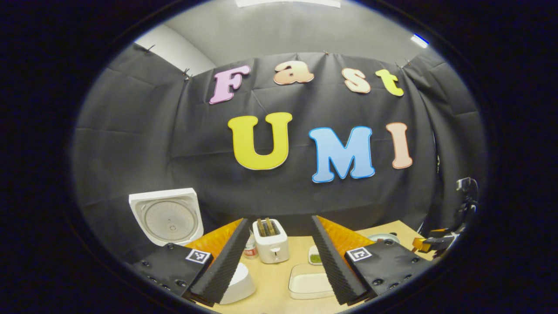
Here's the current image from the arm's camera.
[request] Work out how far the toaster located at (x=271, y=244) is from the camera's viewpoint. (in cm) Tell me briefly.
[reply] In camera coordinates, the toaster located at (x=271, y=244) has a depth of 47.8 cm.
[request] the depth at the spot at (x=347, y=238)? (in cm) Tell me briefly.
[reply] The camera sees the spot at (x=347, y=238) at a depth of 8.7 cm.
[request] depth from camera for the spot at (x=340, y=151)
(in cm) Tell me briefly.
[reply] Looking through the camera, the spot at (x=340, y=151) is about 69.5 cm away.
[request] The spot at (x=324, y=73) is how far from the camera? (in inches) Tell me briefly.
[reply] The z-distance from the camera to the spot at (x=324, y=73) is 27.5 in.
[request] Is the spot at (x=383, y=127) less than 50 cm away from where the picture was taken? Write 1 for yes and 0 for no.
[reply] 0
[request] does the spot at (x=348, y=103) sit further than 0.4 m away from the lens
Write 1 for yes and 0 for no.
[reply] 1
